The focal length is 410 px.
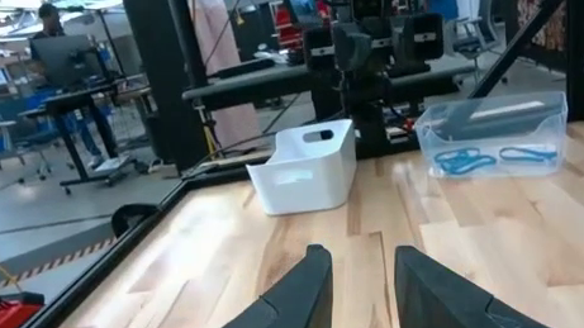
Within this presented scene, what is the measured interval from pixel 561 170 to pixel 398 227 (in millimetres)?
240

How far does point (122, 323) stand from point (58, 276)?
2.59 metres

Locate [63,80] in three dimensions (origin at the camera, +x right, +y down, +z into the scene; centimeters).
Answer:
(-223.1, -81.4, 427.7)

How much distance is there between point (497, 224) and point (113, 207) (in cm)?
375.5

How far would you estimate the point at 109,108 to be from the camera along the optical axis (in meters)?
4.88

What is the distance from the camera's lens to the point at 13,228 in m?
3.78

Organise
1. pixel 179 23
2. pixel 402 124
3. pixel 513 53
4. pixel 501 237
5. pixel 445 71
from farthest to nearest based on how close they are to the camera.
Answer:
pixel 179 23, pixel 445 71, pixel 402 124, pixel 513 53, pixel 501 237

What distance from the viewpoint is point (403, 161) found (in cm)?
68.6

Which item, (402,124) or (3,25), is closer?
(402,124)

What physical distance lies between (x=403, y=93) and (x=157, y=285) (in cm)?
77.9

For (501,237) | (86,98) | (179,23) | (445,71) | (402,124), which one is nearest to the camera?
(501,237)

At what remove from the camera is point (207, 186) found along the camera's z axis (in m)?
0.81

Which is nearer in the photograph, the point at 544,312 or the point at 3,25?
the point at 544,312

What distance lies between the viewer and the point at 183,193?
2.590ft

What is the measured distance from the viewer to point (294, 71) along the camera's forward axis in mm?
1118

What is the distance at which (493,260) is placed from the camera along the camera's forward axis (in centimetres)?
37.2

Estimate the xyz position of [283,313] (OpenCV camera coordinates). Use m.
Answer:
(-0.001, 0.025, 0.068)

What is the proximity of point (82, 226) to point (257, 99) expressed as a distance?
2.85 meters

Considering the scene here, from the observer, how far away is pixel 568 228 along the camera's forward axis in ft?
1.27

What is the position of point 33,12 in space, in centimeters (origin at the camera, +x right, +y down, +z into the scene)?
(-279.3, -164.1, 479.5)

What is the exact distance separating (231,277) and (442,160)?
1.097ft

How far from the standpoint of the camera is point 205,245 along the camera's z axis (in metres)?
0.56

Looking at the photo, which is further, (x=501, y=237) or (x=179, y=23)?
(x=179, y=23)
